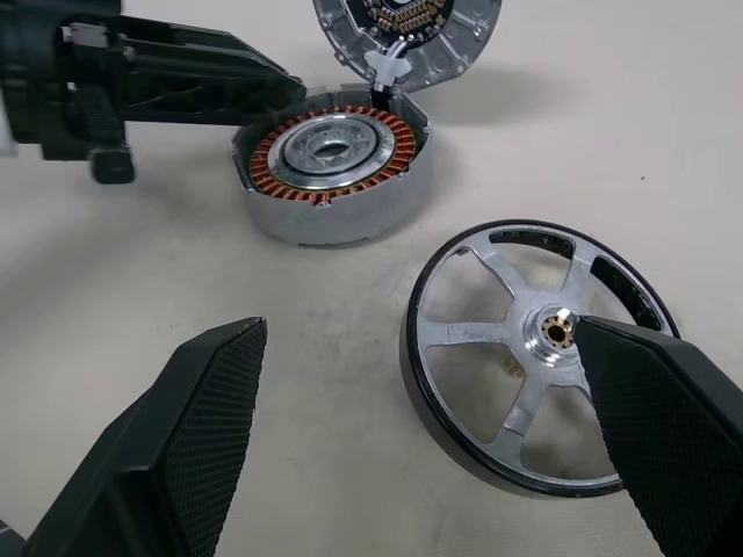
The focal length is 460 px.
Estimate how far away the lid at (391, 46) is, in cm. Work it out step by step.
Actual size ≈ 7.3 cm
Opposite edges: (333, 46), (484, 46)
Apparent size = 484 − 333 = 151 px
Distance from the camera = focal length × actual size / apparent size = 460 × 7.3 / 151 = 22.2 cm
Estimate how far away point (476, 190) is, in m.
0.204
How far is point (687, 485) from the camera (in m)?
0.066
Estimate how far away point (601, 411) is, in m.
0.089
